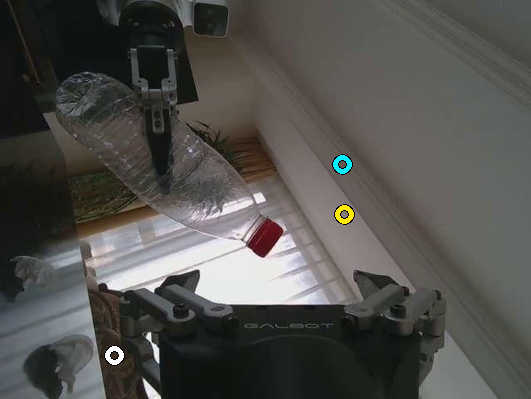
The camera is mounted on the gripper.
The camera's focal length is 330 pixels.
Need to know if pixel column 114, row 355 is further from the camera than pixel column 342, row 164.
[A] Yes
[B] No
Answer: B
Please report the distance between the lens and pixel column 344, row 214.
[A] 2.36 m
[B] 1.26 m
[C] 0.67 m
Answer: A
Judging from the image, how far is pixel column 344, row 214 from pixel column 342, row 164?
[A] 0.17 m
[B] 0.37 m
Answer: B
